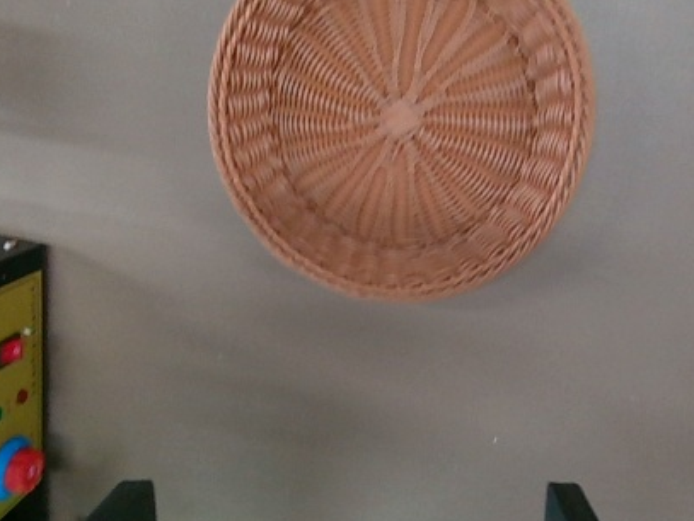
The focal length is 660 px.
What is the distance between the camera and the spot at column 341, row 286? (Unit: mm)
541 mm

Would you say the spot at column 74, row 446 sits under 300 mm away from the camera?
no

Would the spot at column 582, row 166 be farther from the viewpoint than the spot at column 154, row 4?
no

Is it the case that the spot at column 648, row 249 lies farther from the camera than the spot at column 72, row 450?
no

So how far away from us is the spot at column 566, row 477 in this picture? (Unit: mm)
616 mm

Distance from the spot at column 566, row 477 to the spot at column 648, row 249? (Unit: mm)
235 mm

